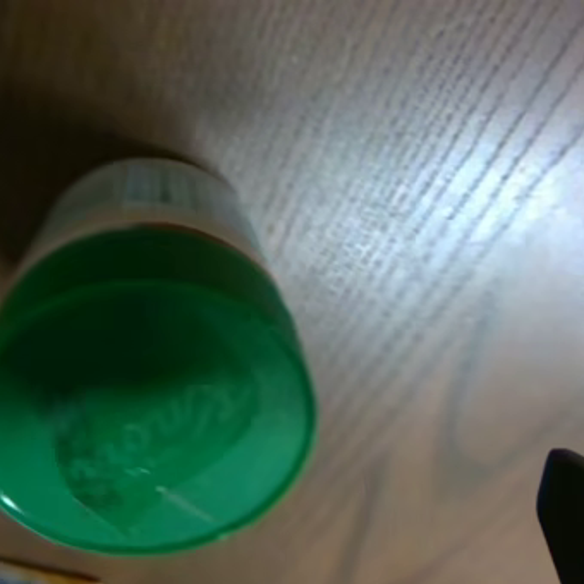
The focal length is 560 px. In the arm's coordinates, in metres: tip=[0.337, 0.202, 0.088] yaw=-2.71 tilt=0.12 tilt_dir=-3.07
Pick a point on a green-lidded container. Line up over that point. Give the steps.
Green-lidded container: pixel (138, 426)
Going straight down, the gripper lands at: (213, 274)
Error right in the picture ≈ -0.017 m
Error up in the picture ≈ 0.013 m (measured parallel to the ground, though from here the point appears below the landing spot)
Picture right, in the arm's axes = (cos(yaw), sin(yaw)) = (cos(-2.71), sin(-2.71)) = (-0.908, -0.418)
Picture up, in the arm's axes = (-sin(yaw), cos(yaw)) = (0.418, -0.908)
Move = error right × picture right + error up × picture up = -0.017 × (-0.908, -0.418) + 0.013 × (0.418, -0.908) = (0.021, -0.005) m
New position = tip + move = (0.337, 0.202) + (0.021, -0.005) = (0.358, 0.197) m
Distance to move = √(0.021² + (-0.005)²) = 0.022 m
Lined up to begin with (within 0.02 m)? 0.022 ≥ 0.02, so no
